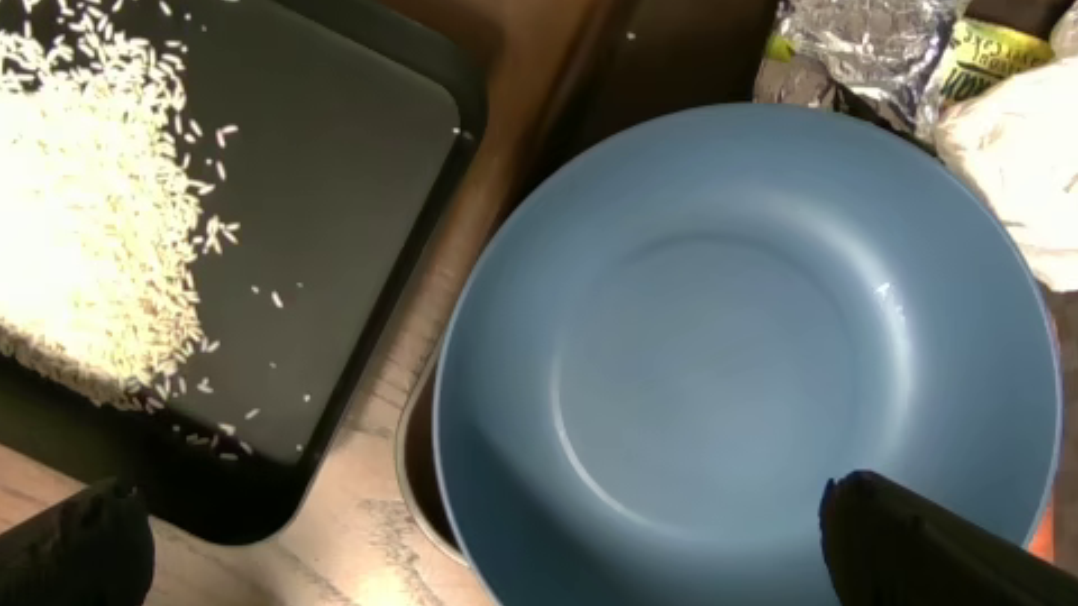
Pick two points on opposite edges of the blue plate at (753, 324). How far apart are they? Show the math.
Real size ≈ 19.7 cm
Edges: (439, 382), (1058, 382)
Size in the image = 1058 − 439 = 619 px
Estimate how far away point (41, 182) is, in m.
0.274
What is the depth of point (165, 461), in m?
0.279
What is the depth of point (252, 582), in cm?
28.9
